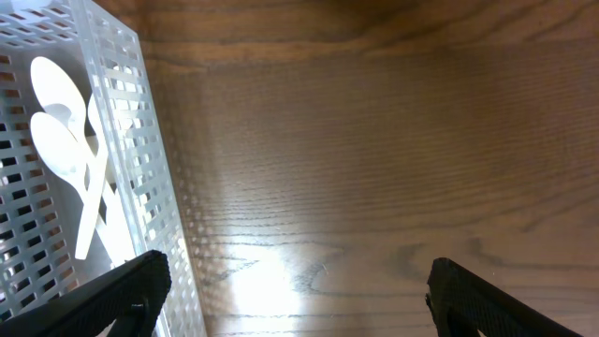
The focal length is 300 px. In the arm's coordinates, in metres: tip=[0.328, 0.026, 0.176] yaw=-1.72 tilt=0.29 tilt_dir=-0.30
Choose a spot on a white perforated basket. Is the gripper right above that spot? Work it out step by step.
White perforated basket: pixel (65, 31)
Spot straight below the gripper: (288, 177)
Error right in the image ≈ -0.172 m
Error up in the image ≈ 0.119 m
Image right, in the arm's axes = (cos(yaw), sin(yaw)) = (cos(-1.72), sin(-1.72)) = (-0.149, -0.989)
Image up, in the arm's axes = (-sin(yaw), cos(yaw)) = (0.989, -0.149)
Move = error right × image right + error up × image up = -0.172 × (-0.149, -0.989) + 0.119 × (0.989, -0.149) = (0.143, 0.152) m
Target = tip + move = (0.328, 0.026) + (0.143, 0.152) = (0.471, 0.178) m
Distance to move = √(0.143² + 0.152²) = 0.209 m
Lined up (within 0.02 m)? 0.209 ≥ 0.02, so no
